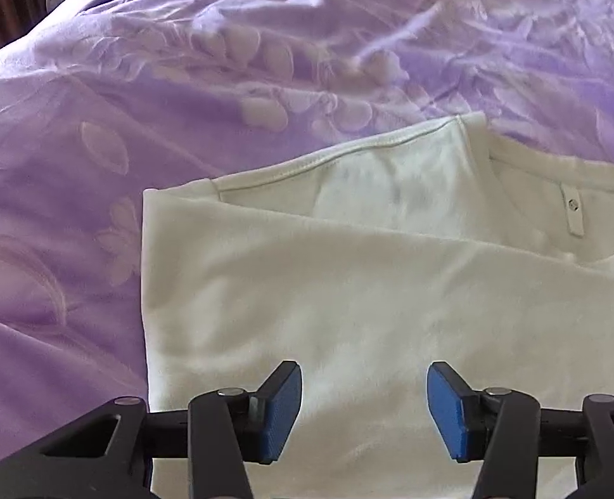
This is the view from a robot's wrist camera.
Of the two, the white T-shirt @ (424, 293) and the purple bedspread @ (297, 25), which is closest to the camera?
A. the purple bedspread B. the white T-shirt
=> B
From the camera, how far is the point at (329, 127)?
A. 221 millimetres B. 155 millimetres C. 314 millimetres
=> C
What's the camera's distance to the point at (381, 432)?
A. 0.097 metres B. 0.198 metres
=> B
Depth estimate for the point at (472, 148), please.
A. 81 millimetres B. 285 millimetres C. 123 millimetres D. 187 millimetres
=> B
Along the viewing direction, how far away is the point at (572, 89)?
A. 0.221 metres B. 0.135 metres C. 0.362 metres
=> C
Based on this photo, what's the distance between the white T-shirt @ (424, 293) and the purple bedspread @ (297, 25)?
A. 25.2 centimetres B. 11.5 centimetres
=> A
